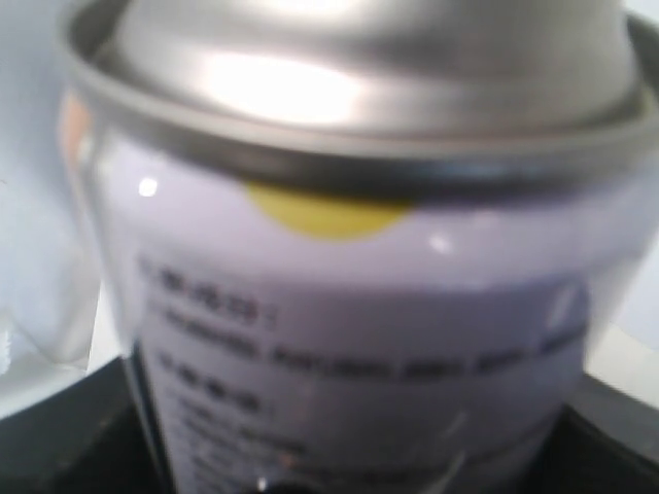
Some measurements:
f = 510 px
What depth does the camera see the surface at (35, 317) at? 0.615 meters
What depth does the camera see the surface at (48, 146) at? 0.512 meters
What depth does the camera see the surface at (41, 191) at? 0.534 meters
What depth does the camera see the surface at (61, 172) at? 0.534 meters
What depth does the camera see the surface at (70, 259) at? 0.601 meters
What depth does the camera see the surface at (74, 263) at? 0.608 meters
